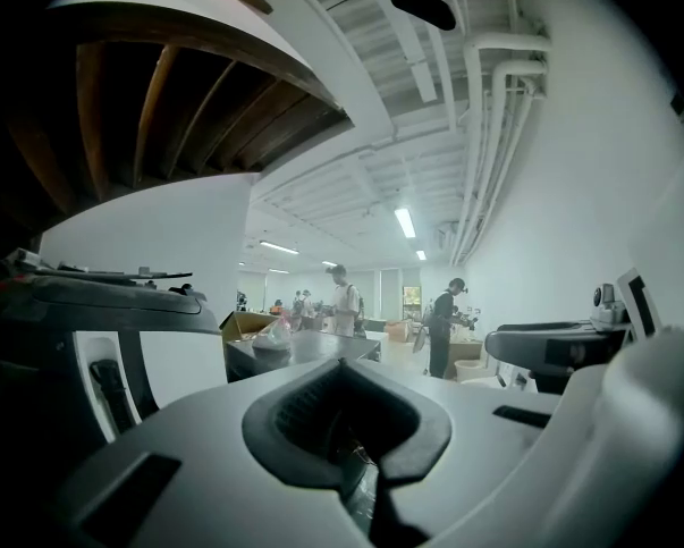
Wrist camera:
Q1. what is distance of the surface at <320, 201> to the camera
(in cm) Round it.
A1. 274 cm

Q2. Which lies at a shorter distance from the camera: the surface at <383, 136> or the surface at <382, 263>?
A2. The surface at <383, 136>

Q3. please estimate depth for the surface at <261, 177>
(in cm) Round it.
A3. 179 cm

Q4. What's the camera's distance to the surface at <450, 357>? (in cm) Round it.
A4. 246 cm

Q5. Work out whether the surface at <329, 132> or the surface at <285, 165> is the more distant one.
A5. The surface at <285, 165>

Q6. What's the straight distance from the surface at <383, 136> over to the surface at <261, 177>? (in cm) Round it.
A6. 144 cm

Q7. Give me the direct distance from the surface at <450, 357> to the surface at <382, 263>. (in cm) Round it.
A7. 333 cm

